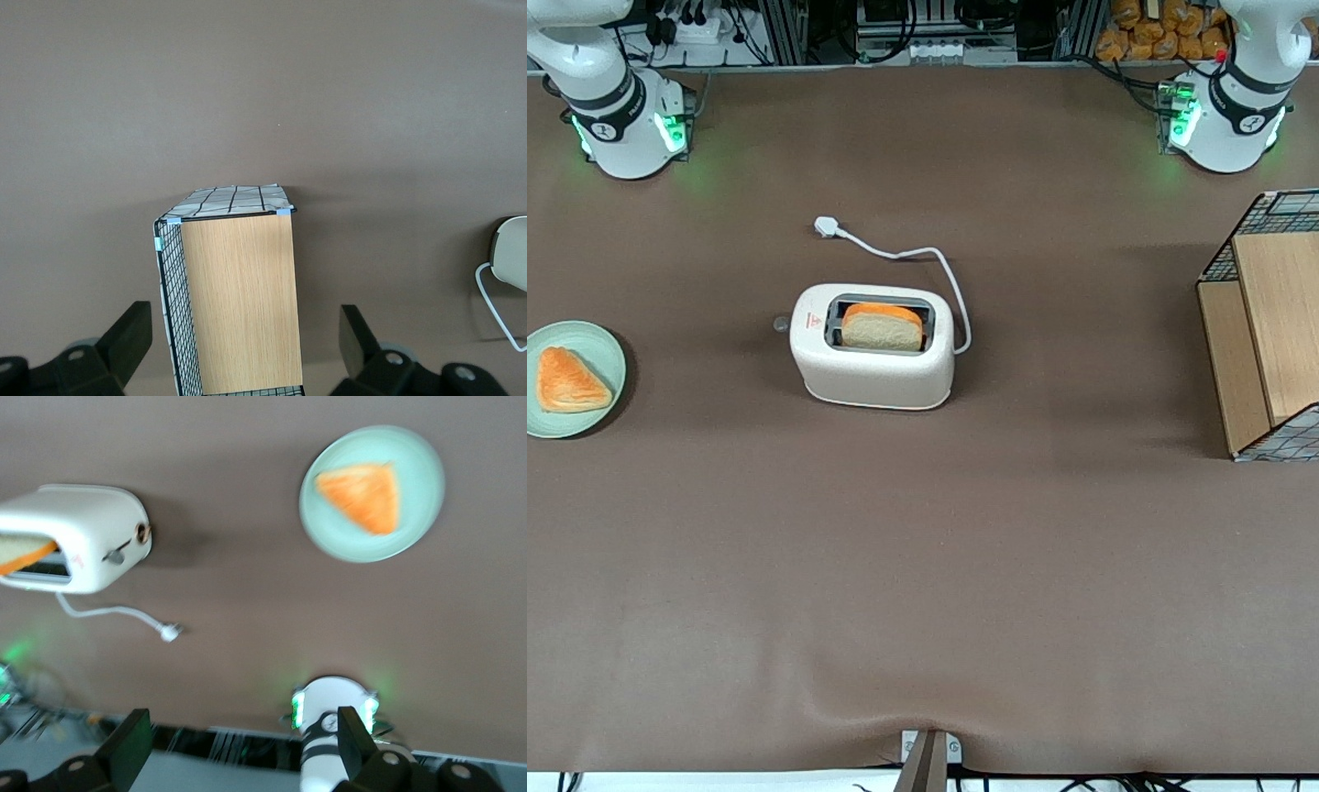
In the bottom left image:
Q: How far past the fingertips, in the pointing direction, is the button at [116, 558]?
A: 32.9 cm
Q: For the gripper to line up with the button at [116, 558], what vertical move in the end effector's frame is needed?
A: 6.6 cm up
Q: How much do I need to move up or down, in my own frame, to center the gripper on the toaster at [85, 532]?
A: 10.3 cm up
